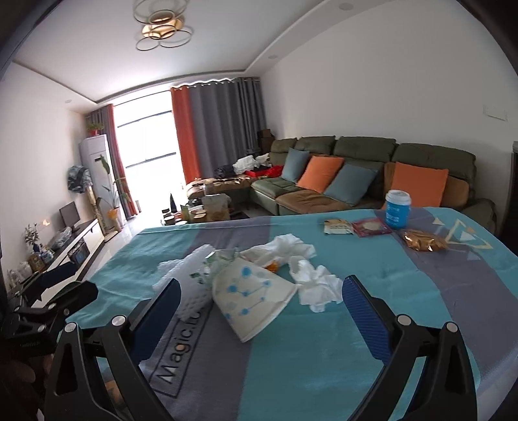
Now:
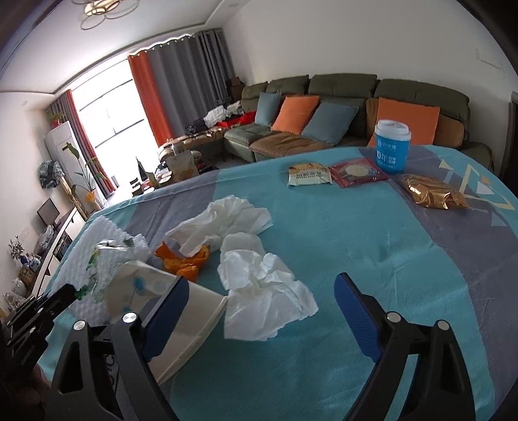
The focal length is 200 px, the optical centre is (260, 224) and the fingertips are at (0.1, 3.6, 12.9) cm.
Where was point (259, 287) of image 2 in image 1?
[314, 283]
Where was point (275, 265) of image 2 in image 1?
[323, 272]
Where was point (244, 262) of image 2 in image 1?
[307, 268]
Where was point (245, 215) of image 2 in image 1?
[298, 247]
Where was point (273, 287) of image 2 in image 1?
[321, 285]
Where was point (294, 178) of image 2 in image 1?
[328, 228]
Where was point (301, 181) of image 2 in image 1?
[333, 231]
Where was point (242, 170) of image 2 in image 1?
[289, 219]
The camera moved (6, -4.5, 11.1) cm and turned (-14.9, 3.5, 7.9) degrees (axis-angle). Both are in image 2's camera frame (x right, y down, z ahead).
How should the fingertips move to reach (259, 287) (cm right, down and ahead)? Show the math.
Same point in image 1: (314, 283)
Lens distortion: small
With the camera's turn undone = (314, 283) rotated by (14.9, -3.5, -7.9) degrees = (303, 222)
Shift in y = 222 - 287 = -65 px
Pixels from centre = 222 - 224 = -2 px
Depth = (focal length · move down - pixels from centre · move ahead) / shift = (200 · (-4.5) - (-2) · 11.1) / (-65) = (-900 - (-22.2)) / (-65) = -877.8 / (-65) = 13.5 cm
Right of the camera ≈ -0.1 cm
Down from the camera ≈ 4.4 cm
From the fingertips = (right, down, depth) - fingertips = (-0.1, 4.4, 13.5) - (0.1, 3.6, 12.9) = (-0.2, 0.8, 0.6) cm
Is that point where the fingertips would close? yes
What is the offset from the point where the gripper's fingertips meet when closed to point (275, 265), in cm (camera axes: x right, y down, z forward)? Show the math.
Same point in image 1: (323, 272)
Lens distortion: too large to triangulate
Estimated depth ≈ 14.7 cm
Right of the camera = (x - centre x) · depth / focal length = (275 - 260) · 14.7 / 200 = 1.1 cm
Down from the camera = (y - centre y) · depth / focal length = (265 - 224) · 14.7 / 200 = 3.0 cm
From the fingertips = (right, down, depth) - fingertips = (1.1, 3.0, 14.7) - (0.1, 3.6, 12.9) = (1.0, -0.6, 1.8) cm
Is that point where the fingertips would close? no
